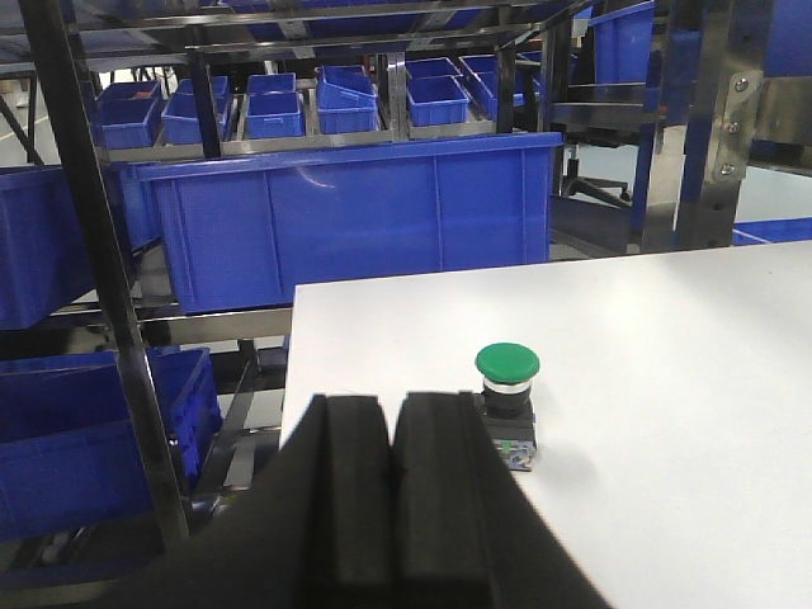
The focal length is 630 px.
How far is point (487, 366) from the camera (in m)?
0.367
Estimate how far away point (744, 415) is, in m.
0.415
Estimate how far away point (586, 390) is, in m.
0.450
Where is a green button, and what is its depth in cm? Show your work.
Location: (503, 362)
Edge pixels: (476, 363), (539, 363)
Size in the image = 539 − 476 = 63 px
Physical size ≈ 3.6 cm
Depth = focal length × physical size / size in the image = 630 × 3.6 / 63 = 36.0 cm
